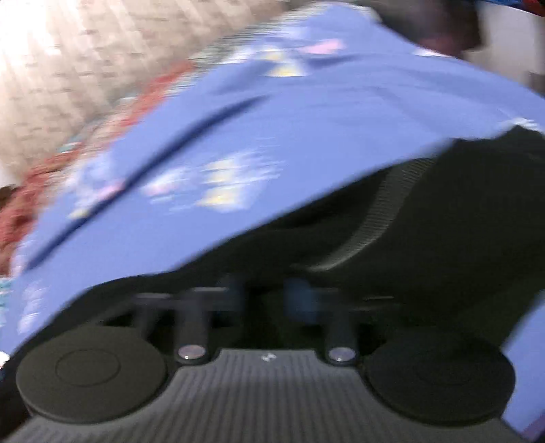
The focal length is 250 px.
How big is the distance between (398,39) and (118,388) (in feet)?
2.00

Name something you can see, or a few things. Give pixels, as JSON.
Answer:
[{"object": "blue sheet", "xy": [272, 119]}, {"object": "pants", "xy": [425, 238]}, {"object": "ribbed waistband", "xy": [385, 218]}]

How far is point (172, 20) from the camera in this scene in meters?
0.83

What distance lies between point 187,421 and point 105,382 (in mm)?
24

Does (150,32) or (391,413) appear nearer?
(391,413)

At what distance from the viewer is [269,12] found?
864mm

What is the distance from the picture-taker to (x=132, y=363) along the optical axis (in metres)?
0.05

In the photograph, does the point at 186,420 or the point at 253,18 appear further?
the point at 253,18

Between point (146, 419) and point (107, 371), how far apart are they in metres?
0.02

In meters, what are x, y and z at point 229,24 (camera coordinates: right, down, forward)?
(-0.210, -0.924, 0.886)

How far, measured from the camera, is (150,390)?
0.04m

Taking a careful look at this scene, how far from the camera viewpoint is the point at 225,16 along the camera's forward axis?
2.823 feet

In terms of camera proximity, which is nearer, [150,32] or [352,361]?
[352,361]

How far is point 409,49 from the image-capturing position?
35.2 centimetres

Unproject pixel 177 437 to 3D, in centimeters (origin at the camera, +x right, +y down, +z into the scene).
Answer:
(-1.7, 3.6, 3.0)

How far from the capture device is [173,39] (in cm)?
88.4

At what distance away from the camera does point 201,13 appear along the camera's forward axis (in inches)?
32.78
